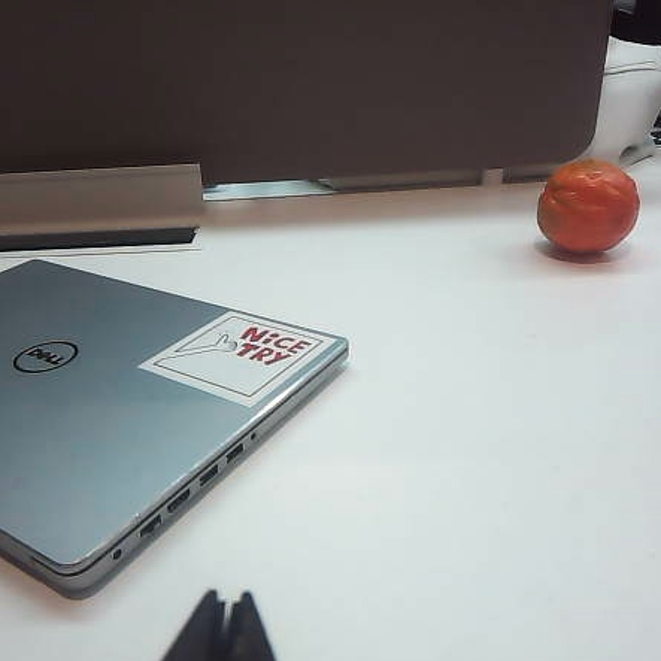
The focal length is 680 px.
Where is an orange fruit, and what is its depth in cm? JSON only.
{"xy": [588, 208], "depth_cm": 53.4}
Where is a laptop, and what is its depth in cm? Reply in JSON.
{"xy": [54, 406], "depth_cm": 38.6}
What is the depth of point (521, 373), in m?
0.42
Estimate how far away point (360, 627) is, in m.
0.27
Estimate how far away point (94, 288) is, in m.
0.53
